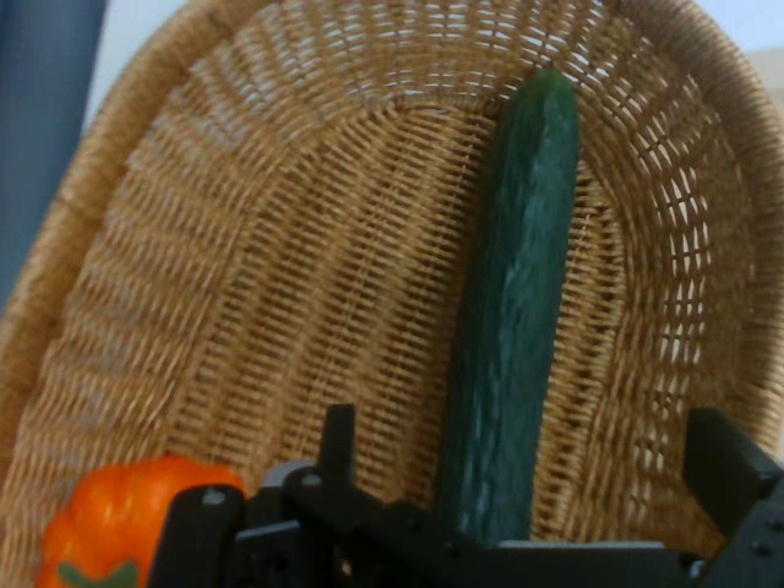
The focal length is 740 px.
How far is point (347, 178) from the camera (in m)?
0.347
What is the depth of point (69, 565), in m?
0.257
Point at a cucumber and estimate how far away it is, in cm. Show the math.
Pixel: (515, 319)
Edge pixels: (462, 299), (558, 312)
Size in pixels = √((558 − 462)² + (312 − 299)²) = 97 px
True size ≈ 3.7 cm
Depth = focal length × true size ÷ size in pixels = 740 × 3.7 ÷ 97 = 28.2 cm
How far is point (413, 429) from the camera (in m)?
0.314
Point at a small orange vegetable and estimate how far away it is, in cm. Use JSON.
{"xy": [124, 521], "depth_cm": 26.1}
